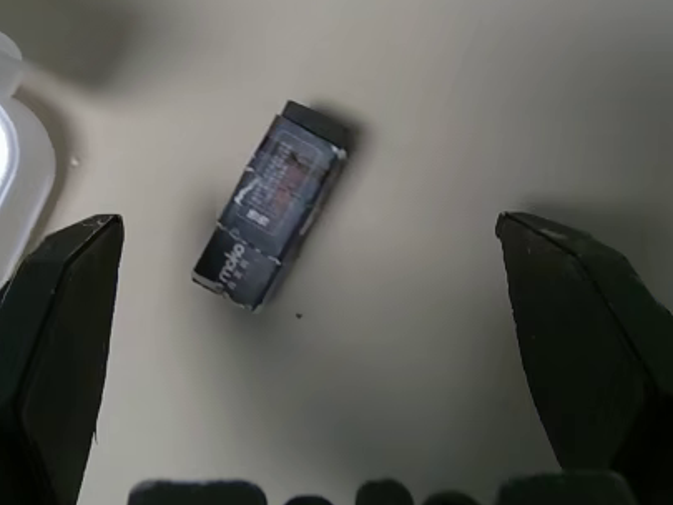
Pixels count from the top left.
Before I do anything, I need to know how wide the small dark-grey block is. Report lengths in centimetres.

1.8cm

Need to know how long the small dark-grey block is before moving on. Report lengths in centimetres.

4.2cm

